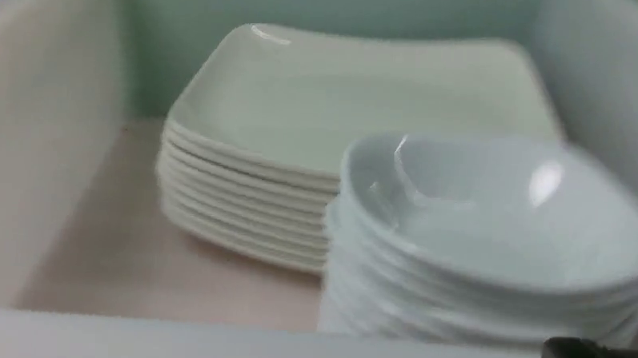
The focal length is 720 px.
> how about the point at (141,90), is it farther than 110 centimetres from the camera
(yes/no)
No.
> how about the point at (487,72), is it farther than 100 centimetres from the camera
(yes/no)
No.
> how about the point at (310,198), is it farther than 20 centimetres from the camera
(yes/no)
Yes.
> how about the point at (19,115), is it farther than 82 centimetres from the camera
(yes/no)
No.
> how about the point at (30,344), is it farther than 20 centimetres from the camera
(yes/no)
No.
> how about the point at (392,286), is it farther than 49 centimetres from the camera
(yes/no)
No.
